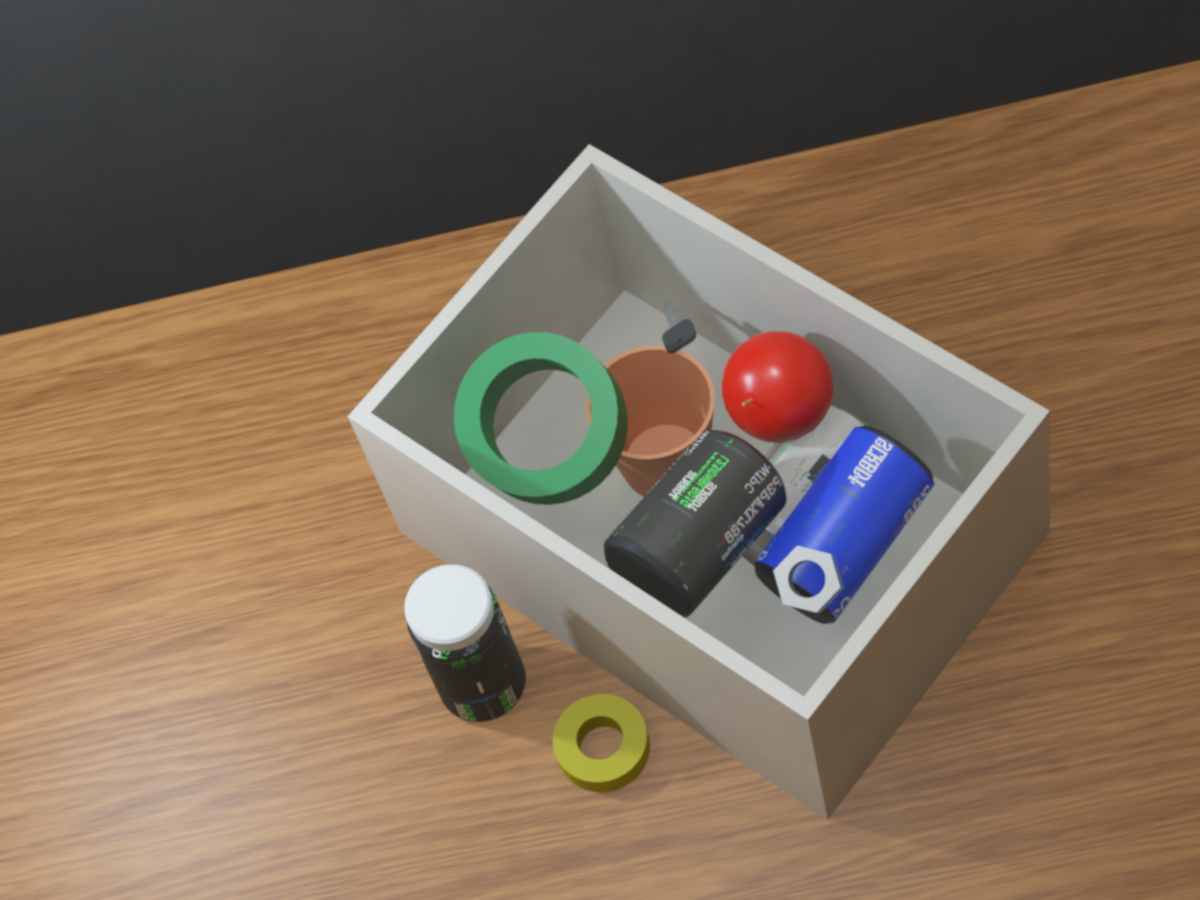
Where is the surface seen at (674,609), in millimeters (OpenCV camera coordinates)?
(49, 104, 1805)

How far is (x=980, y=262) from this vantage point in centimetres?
202.8

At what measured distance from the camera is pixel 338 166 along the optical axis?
2.344 metres

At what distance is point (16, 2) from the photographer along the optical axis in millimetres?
2098

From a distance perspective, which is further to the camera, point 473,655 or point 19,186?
point 19,186

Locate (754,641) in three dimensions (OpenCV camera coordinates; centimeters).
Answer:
(10.6, 13.2, 190.5)

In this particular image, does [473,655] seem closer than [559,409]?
Yes

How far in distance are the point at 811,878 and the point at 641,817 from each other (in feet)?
0.402

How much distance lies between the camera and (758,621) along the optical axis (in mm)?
1911

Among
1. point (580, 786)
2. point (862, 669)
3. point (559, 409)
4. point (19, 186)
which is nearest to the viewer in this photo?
point (862, 669)

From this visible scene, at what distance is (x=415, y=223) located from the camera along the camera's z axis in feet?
7.986

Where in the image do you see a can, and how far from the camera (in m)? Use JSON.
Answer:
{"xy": [849, 516], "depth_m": 1.810}

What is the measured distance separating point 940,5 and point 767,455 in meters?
0.566

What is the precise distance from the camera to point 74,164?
227.9 centimetres

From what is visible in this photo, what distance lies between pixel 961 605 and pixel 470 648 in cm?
32.6

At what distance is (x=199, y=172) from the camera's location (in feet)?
7.603

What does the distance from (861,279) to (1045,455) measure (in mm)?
276

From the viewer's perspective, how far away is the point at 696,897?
1825mm
